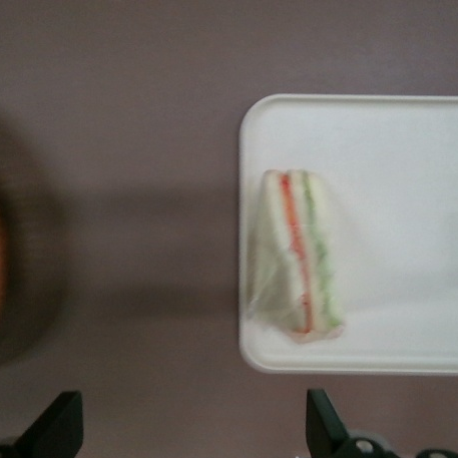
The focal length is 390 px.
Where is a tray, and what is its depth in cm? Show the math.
Location: (412, 167)
Edge pixels: (402, 372), (405, 98)
Span in the image = √((405 − 402)² + (372 − 98)²) = 274 px
Real span ≈ 26.8 cm
Depth = focal length × real span ÷ span in the image = 390 × 26.8 ÷ 274 = 38.1 cm
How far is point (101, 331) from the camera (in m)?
0.40
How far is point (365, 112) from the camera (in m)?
0.34
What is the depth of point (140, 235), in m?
0.37
